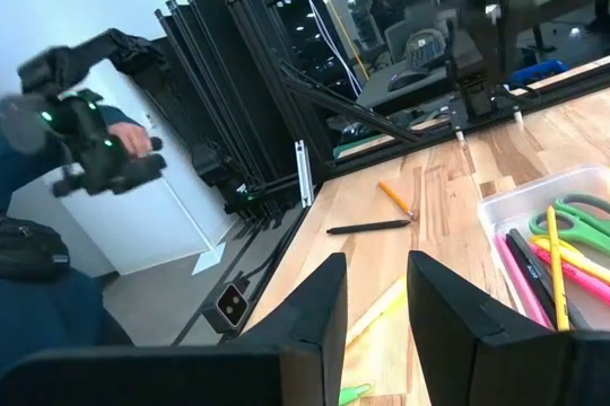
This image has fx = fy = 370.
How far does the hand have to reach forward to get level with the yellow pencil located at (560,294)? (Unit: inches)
5.8
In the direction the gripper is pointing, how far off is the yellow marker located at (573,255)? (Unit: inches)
7.4
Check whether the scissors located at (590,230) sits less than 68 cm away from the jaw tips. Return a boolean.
True
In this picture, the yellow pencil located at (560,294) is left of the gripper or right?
right
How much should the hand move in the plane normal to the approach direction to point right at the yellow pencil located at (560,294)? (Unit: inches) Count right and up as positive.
(6.3, -4.4)
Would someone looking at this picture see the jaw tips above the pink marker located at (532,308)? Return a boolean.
True
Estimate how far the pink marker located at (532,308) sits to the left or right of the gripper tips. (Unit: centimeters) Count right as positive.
14.4
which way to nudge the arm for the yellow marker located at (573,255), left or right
right
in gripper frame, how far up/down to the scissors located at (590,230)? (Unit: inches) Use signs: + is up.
-3.4
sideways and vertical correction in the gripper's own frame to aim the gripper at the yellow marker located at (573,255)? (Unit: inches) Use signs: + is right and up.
(7.6, -3.9)
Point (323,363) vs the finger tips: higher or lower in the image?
Lower
